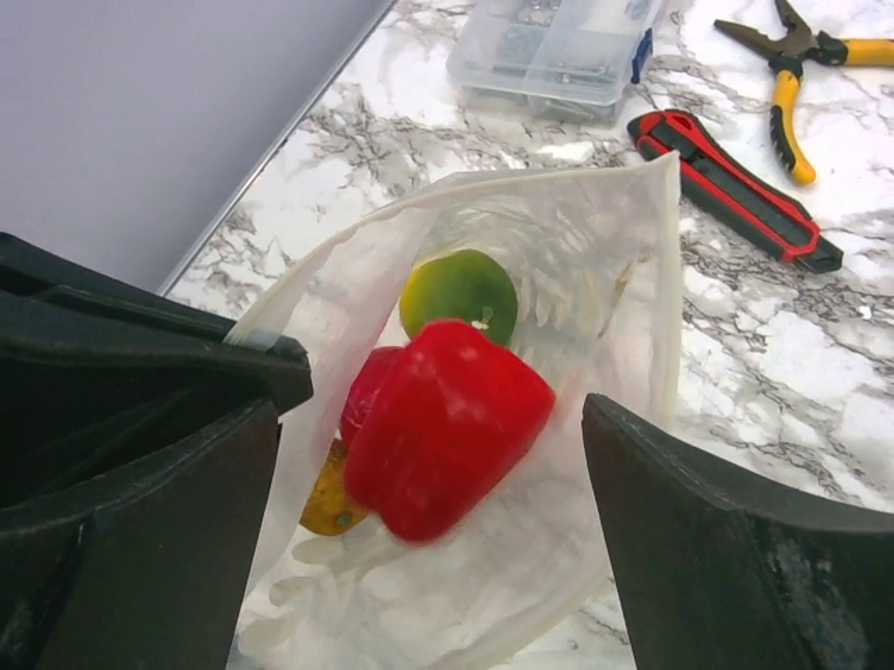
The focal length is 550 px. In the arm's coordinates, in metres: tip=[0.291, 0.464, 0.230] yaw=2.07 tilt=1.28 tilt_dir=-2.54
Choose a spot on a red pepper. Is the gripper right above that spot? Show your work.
Red pepper: at (461, 408)
Going straight down, the gripper lands at: (554, 492)
Gap right in the picture ≈ -0.027 m
Gap up in the picture ≈ 0.030 m
Picture right, in the arm's axes = (cos(yaw), sin(yaw)) = (cos(2.07), sin(2.07)) = (-0.479, 0.878)
Picture up, in the arm's axes = (-sin(yaw), cos(yaw)) = (-0.878, -0.479)
Move = gap right × picture right + gap up × picture up = -0.027 × (-0.479, 0.878) + 0.030 × (-0.878, -0.479) = (-0.013, -0.038) m
Goal = tip + move = (0.291, 0.464) + (-0.013, -0.038) = (0.278, 0.426) m
Distance to move = √((-0.013)² + (-0.038)²) = 0.040 m
Lined up (within 0.02 m)? 0.040 ≥ 0.02, so no
